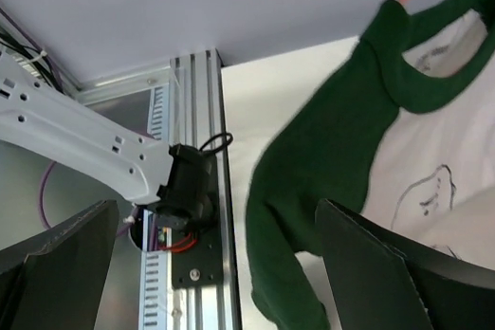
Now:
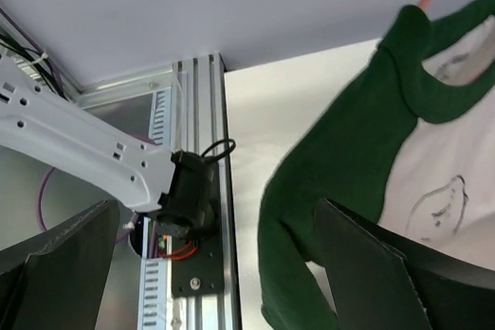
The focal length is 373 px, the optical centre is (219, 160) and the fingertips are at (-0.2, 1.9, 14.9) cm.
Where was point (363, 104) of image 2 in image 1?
[347, 92]
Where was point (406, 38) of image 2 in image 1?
[386, 31]
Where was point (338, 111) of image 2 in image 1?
[320, 101]
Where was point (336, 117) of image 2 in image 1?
[318, 106]
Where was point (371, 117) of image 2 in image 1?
[355, 104]
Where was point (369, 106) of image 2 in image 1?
[353, 94]
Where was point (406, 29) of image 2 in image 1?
[386, 23]
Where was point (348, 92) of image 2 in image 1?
[330, 83]
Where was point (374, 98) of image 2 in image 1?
[357, 86]
